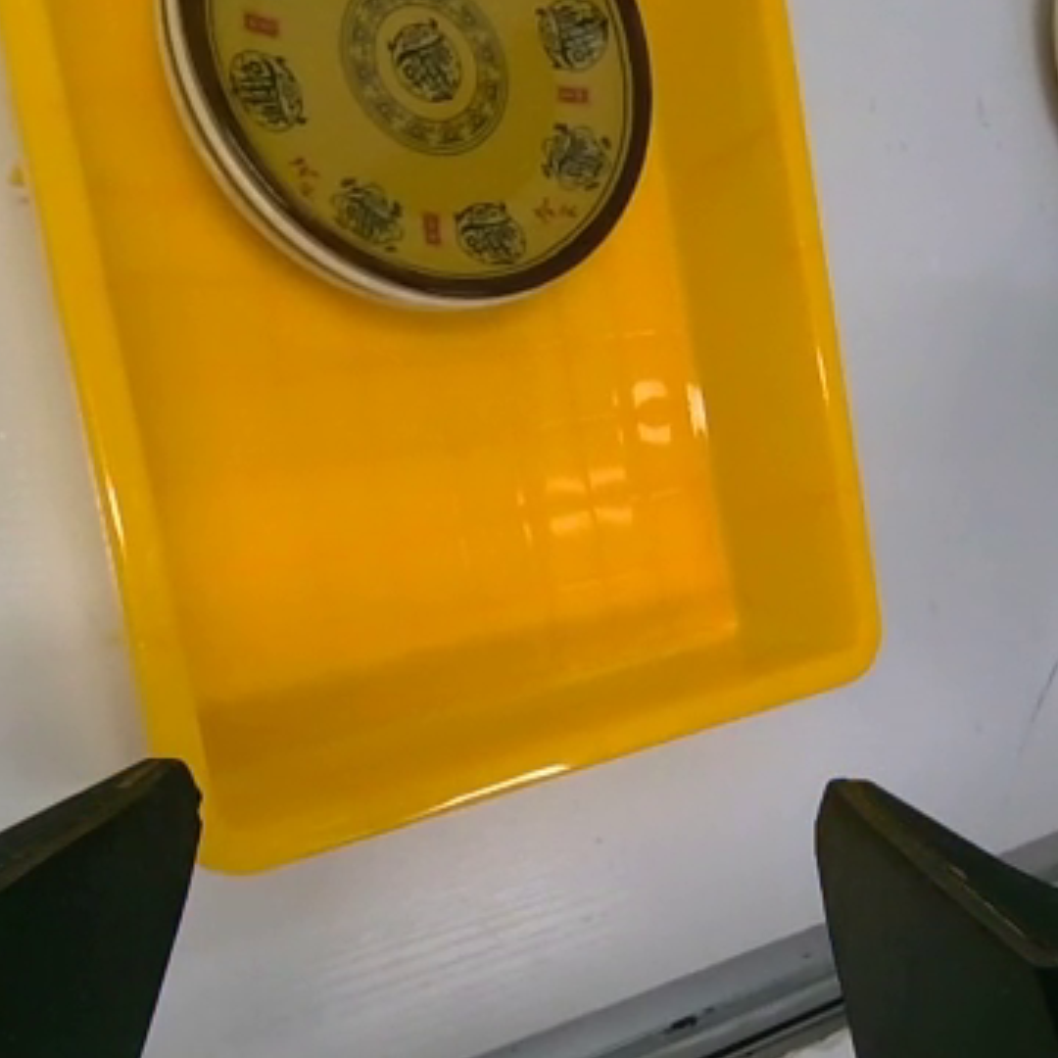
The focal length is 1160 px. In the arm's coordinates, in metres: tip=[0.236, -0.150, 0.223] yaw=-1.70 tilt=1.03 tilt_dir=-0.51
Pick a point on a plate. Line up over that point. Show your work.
Plate: at (418, 116)
Where the gripper would land: (186, 748)
Error right in the image: about 0.071 m
Error up in the image: about 0.189 m
Image right, in the arm's axes = (cos(yaw), sin(yaw)) = (cos(-1.70), sin(-1.70)) = (-0.129, -0.992)
Image up, in the arm's axes = (-sin(yaw), cos(yaw)) = (0.992, -0.129)
Move = error right * image right + error up * image up = 0.071 * (-0.129, -0.992) + 0.189 * (0.992, -0.129) = (0.178, -0.095) m
Target = tip + move = (0.236, -0.150) + (0.178, -0.095) = (0.414, -0.245) m
Length of the move = sqrt(0.178^2 + (-0.095)^2) = 0.202 m
Lined up to begin with (within 0.02 m)? 0.202 >= 0.02, so no
